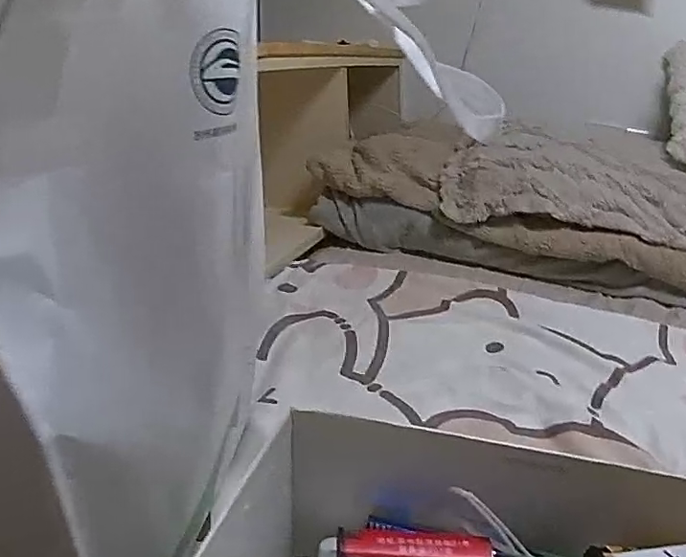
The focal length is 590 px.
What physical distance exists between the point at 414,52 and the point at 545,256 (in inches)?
23.48

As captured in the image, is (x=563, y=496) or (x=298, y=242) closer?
(x=563, y=496)

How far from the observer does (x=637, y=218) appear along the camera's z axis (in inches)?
29.68

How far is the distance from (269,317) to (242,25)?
1.321ft

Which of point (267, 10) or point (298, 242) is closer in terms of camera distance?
point (298, 242)

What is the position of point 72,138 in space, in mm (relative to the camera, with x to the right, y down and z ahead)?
(-99, -58, 200)

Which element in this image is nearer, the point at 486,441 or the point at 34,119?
the point at 34,119

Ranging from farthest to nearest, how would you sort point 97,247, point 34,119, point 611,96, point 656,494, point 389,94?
point 389,94
point 611,96
point 656,494
point 97,247
point 34,119

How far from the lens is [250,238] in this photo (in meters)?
0.405

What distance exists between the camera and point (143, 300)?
24.4 centimetres

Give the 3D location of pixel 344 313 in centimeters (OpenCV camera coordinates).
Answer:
(0.2, 3.9, 66.1)

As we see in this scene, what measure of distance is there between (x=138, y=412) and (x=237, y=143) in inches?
5.76

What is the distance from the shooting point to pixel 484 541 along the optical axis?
0.266 m

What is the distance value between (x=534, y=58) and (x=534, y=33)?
55 mm

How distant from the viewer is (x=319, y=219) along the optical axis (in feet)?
2.939

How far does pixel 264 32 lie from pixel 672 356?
112.1cm

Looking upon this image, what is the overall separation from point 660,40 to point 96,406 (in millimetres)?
1212

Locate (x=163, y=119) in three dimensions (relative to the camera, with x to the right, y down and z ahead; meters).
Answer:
(-0.077, -0.073, 0.243)

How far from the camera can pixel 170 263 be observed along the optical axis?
261 millimetres

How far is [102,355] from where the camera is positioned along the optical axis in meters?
0.218

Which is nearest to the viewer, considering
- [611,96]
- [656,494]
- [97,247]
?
[97,247]

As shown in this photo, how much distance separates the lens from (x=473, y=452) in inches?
10.88

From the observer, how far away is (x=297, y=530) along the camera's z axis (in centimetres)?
31.4
